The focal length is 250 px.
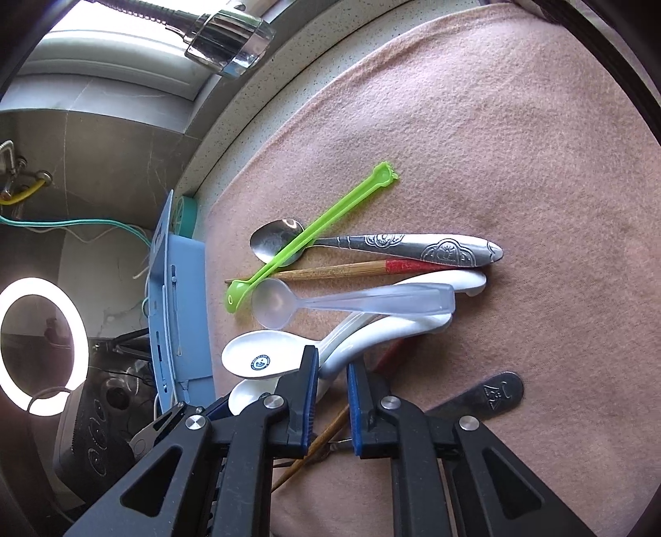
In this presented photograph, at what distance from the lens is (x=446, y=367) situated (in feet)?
0.32

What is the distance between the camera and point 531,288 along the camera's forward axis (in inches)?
2.97

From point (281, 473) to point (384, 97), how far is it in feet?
0.94

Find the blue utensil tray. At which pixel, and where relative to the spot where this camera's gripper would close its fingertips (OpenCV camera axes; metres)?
[181,313], offset (-0.172, -0.006, 0.124)

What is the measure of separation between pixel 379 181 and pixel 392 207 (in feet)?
0.05

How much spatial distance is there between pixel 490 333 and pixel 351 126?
142 millimetres

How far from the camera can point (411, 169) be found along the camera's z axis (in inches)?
4.43

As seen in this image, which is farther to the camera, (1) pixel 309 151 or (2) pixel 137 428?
(2) pixel 137 428

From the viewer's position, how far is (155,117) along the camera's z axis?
0.28 metres

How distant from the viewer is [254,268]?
0.20m

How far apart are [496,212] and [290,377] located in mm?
109

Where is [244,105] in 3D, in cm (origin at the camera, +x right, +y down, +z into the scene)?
(-13.2, -27.1, 29.5)

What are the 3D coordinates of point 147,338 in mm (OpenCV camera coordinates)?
(-428, 118, 471)

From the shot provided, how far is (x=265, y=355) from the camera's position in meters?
0.16

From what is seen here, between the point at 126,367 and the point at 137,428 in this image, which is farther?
the point at 126,367

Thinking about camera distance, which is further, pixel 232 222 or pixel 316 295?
pixel 232 222

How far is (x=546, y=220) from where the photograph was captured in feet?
0.23

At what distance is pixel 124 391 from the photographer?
18.31 inches
